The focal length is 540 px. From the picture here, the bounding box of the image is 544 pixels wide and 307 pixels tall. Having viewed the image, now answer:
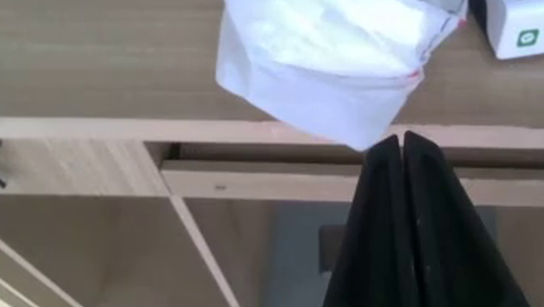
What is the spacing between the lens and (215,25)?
0.54 metres

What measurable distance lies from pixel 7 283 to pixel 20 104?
0.46 metres

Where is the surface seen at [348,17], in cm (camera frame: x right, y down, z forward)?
(5.1, -9.0, 35.7)

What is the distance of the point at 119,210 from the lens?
1120mm

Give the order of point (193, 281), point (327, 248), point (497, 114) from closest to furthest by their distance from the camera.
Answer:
point (497, 114)
point (193, 281)
point (327, 248)

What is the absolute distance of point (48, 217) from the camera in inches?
34.85

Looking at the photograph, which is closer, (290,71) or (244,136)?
(290,71)

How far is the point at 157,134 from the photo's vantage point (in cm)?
47.7

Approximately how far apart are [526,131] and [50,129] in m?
0.40

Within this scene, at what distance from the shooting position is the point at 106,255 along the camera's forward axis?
1.06 m

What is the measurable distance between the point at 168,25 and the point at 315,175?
20.4 cm

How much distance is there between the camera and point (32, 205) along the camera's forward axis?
84.4 cm

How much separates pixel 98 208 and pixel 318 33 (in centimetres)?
79.5

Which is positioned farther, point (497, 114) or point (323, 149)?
point (323, 149)

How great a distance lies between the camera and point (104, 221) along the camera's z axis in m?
1.05

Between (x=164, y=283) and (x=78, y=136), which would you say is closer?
(x=78, y=136)

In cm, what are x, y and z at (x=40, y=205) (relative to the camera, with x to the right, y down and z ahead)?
(-35.0, 8.1, 86.4)

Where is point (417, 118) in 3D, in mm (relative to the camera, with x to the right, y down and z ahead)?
(120, -29, 434)

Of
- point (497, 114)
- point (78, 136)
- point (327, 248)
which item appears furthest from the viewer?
point (327, 248)

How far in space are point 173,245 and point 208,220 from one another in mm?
384

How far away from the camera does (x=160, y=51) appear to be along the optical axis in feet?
1.71

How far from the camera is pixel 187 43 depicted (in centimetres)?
52.4

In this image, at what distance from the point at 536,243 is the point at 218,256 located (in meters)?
0.53
